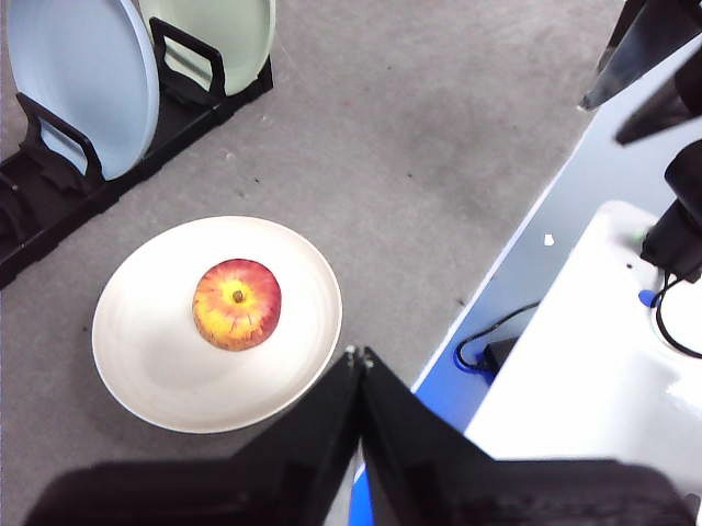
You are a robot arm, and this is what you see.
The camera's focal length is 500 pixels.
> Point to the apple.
(237,304)
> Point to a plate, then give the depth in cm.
(144,362), 41.4 centimeters
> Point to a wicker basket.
No wicker basket in view, so I can't say.
